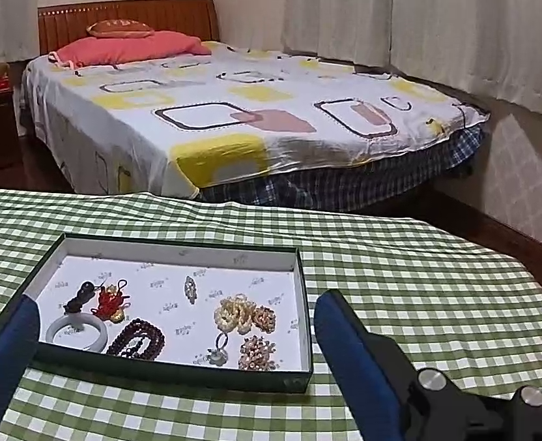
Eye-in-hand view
The estimated depth of the surface at 53,176 from the camera is 191cm.
The surface at 449,102 lies at roughly 152cm from the camera.
The camera depth at the surface at 171,58 is 218cm.
Judging by eye, the surface at 4,185 is 178cm from the camera.
The distance between the camera and the surface at 354,331 comes out to 10cm.
Between the surface at 395,425 and the surface at 460,294, the greater distance from the camera belongs to the surface at 460,294.
